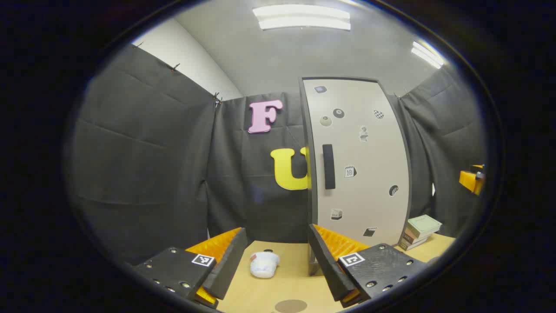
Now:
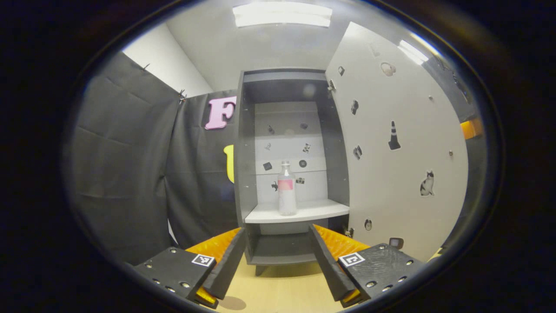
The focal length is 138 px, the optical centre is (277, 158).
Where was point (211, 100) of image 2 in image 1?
[251, 103]
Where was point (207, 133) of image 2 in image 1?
[251, 137]
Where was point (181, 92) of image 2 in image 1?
[216, 95]
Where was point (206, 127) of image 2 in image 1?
[250, 130]
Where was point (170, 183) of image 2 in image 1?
[211, 187]
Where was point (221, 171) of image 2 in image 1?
[268, 175]
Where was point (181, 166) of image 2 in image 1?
[224, 170]
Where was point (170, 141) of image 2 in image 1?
[210, 144]
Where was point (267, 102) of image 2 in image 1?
hidden
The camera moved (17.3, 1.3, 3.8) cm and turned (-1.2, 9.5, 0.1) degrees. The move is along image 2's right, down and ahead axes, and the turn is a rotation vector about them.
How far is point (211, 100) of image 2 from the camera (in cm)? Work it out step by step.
In image 1: (251, 103)
Lens distortion: too large to triangulate
Estimated depth ≈ 105.2 cm
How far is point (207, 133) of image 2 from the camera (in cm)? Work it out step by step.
In image 1: (251, 137)
Lens distortion: too large to triangulate
Estimated depth ≈ 96.1 cm
